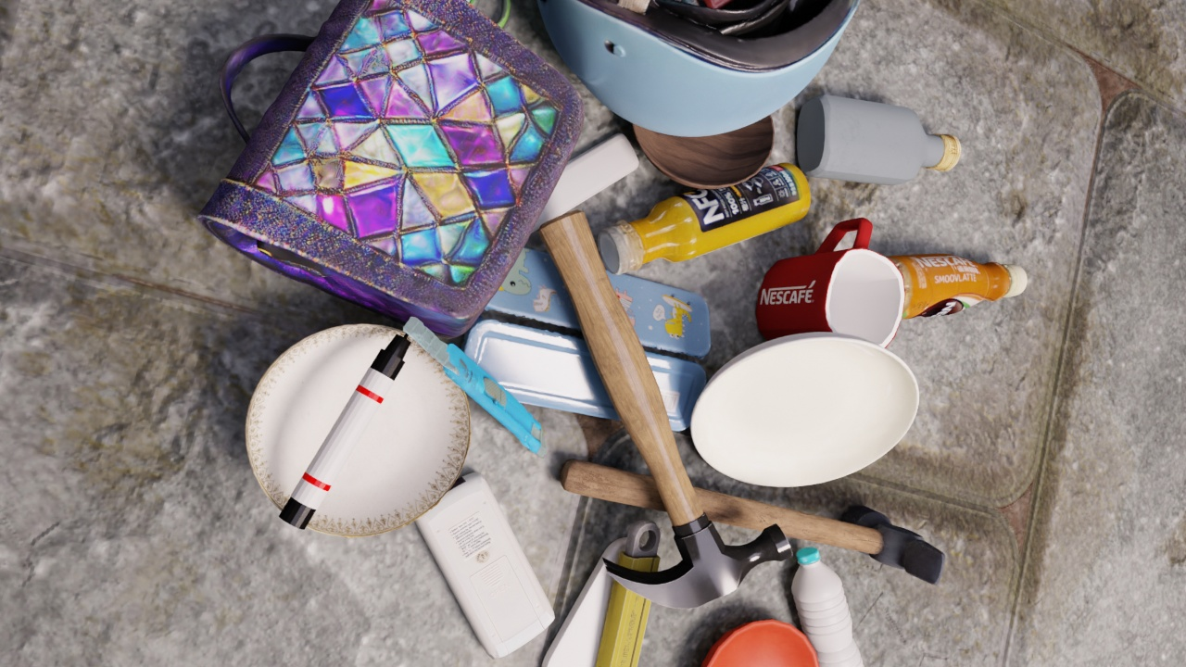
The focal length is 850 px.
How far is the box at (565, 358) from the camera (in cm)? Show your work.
Edges: (474, 325), (704, 386)
Physical size across the line of sight ≈ 18.9 cm
Size in pixels = √((704 - 474)² + (386 - 325)²) = 238 px
Depth = focal length × physical size / size in pixels = 850 × 18.9 / 238 = 67.5 cm
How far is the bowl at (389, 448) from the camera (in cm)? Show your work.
Edges: (245, 431), (471, 431)
Physical size across the line of sight ≈ 15.7 cm
Size in pixels = 471 - 245 = 226 px
Depth = focal length × physical size / size in pixels = 850 × 15.7 / 226 = 59.0 cm
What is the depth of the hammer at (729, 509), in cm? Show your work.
Edges: (566, 461), (944, 555)
Physical size across the line of sight ≈ 32.1 cm
Size in pixels = √((944 - 566)² + (555 - 461)²) = 390 px
Depth = focal length × physical size / size in pixels = 850 × 32.1 / 390 = 70.0 cm
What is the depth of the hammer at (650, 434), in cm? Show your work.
Edges: (540, 231), (750, 570)
Physical size across the line of sight ≈ 30.0 cm
Size in pixels = √((750 - 540)² + (570 - 231)²) = 399 px
Depth = focal length × physical size / size in pixels = 850 × 30.0 / 399 = 63.9 cm
